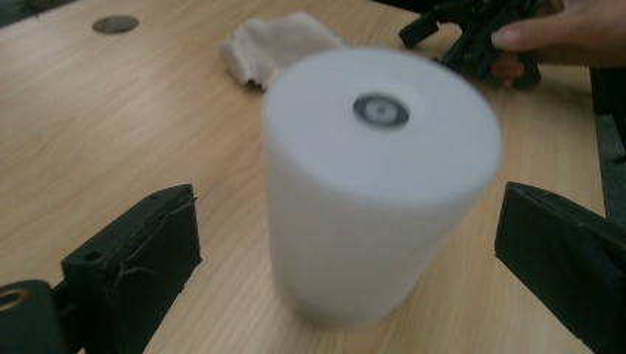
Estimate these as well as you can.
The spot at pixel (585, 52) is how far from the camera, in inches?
11.0 in.
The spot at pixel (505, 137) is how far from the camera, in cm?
29.1 cm.
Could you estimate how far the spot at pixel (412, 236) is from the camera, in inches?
4.3 in.
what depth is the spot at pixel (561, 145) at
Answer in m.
0.289 m.
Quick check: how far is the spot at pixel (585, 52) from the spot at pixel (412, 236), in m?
0.295 m.
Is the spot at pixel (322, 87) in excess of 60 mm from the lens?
Yes.
